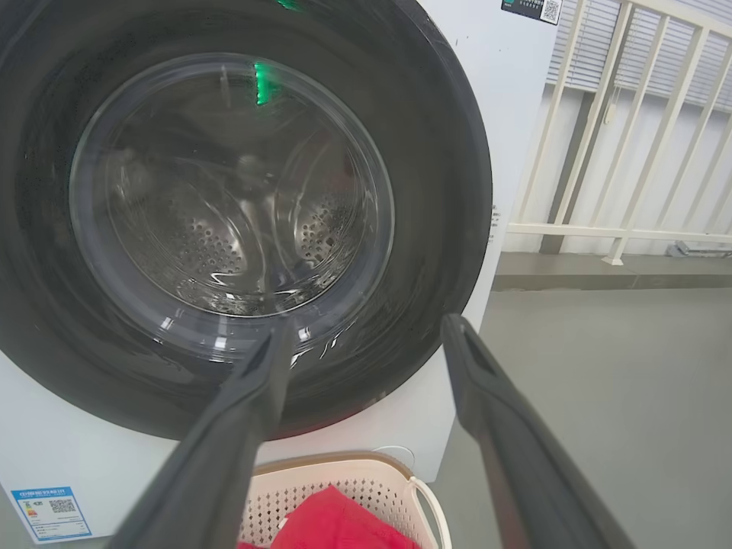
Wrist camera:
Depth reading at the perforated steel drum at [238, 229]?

The camera is 39.5 centimetres from the perforated steel drum at [238, 229].

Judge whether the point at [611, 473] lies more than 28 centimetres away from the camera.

yes

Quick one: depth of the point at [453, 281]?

I'd say 39.1 centimetres.

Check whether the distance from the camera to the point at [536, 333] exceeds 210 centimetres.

no

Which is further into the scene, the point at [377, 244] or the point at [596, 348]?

The farther one is the point at [596, 348].

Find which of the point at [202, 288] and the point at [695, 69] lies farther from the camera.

I think the point at [695, 69].

